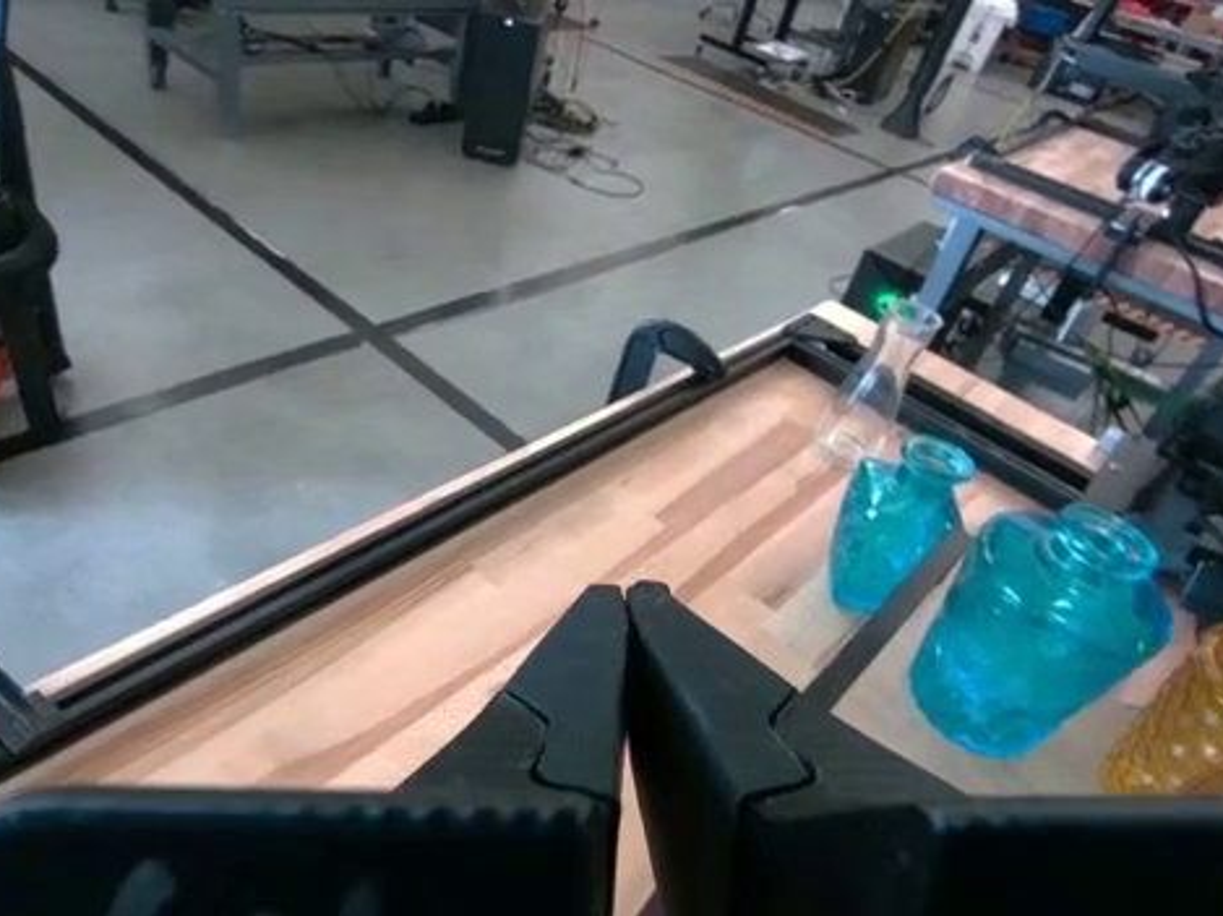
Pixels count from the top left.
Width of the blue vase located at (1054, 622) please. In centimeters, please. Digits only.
6.6
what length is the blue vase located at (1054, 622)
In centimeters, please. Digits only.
10.2
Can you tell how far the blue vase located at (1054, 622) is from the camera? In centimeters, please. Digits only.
29.0
